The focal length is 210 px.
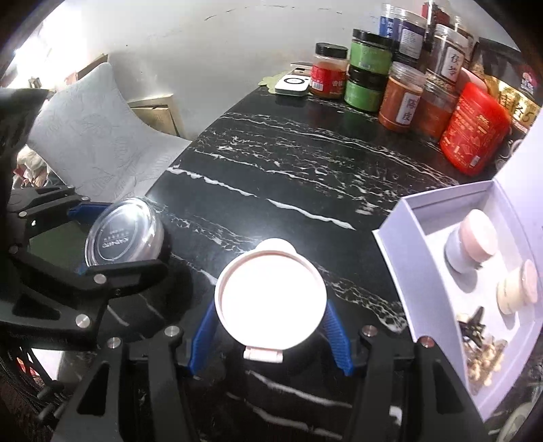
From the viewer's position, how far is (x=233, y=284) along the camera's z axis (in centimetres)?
10.7

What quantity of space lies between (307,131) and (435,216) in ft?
0.69

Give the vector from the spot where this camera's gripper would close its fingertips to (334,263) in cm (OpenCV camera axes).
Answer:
(5.7, -1.1, 5.2)

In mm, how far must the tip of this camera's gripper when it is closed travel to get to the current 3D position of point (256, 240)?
75

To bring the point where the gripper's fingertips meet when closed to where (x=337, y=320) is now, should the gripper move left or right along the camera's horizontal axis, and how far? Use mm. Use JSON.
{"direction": "right", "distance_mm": 29}

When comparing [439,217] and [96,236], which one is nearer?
[96,236]

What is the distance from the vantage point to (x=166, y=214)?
0.22 m

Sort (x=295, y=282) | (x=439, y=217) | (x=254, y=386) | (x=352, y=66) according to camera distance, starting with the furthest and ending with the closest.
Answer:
1. (x=352, y=66)
2. (x=439, y=217)
3. (x=254, y=386)
4. (x=295, y=282)

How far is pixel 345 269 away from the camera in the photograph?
17.8cm

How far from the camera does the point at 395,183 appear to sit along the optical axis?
22.5 cm

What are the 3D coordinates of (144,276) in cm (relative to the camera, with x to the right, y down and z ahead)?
(-7.9, 2.6, 11.3)

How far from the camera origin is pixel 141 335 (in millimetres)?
154

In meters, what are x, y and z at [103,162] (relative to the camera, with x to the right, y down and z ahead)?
(-0.584, -0.255, 0.525)

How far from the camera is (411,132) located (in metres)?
0.29

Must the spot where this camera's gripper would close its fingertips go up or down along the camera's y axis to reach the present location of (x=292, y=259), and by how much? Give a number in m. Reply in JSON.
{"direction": "up", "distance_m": 0.023}

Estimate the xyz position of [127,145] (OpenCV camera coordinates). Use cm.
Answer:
(-54.0, -33.7, 60.0)

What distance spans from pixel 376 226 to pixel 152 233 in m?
0.20

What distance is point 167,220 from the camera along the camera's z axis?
21.3cm

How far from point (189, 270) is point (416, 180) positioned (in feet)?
0.98

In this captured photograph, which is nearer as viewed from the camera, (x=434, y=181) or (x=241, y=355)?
(x=241, y=355)

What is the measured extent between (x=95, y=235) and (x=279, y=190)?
18.7 centimetres

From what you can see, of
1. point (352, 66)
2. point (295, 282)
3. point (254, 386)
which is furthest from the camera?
point (352, 66)

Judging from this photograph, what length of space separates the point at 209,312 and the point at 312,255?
117 mm

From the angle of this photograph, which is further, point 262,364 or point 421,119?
point 421,119

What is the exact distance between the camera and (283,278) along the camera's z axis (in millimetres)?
109

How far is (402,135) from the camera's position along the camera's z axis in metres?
0.28

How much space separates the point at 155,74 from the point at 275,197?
78.9cm
